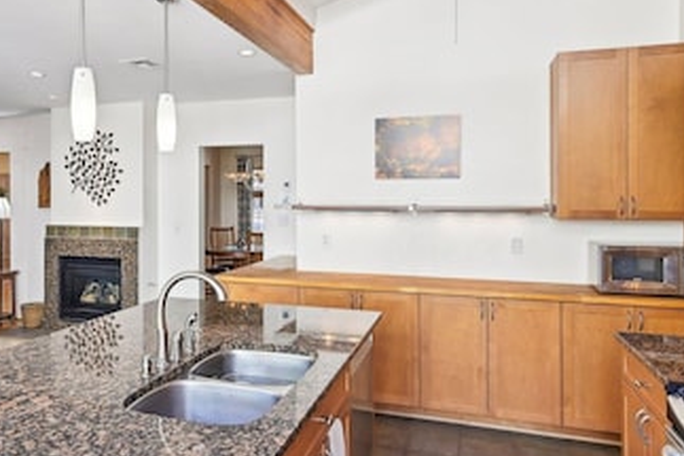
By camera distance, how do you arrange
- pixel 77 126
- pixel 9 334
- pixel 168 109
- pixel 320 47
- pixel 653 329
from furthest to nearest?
pixel 9 334 > pixel 320 47 > pixel 653 329 > pixel 168 109 > pixel 77 126

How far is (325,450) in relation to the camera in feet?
5.97

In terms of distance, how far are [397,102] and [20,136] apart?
5.17 metres

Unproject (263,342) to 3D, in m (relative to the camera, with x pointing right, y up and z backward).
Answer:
(-0.34, -0.47, -2.25)

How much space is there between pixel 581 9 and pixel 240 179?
5.58 metres

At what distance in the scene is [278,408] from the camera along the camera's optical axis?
1569 mm

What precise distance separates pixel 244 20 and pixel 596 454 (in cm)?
331

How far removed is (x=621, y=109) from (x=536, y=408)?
195 centimetres

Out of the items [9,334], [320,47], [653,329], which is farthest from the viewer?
[9,334]

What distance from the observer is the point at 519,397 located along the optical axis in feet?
12.4

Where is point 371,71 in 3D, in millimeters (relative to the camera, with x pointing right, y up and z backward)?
(207, 1272, -4453)

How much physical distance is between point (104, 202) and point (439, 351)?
4.16 metres

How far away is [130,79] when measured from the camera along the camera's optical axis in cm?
481

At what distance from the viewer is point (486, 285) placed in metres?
4.06

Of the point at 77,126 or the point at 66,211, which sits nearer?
the point at 77,126

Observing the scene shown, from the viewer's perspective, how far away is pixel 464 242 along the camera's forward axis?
437 cm

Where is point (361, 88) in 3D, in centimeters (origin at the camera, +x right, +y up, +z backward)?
(12, 115, -449)

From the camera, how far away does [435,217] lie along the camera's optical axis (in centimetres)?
439

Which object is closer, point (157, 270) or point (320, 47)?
point (320, 47)

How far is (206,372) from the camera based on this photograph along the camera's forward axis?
211 cm

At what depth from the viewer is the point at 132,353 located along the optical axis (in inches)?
80.0

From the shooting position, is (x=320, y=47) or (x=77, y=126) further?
(x=320, y=47)

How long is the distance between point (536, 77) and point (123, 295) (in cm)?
465
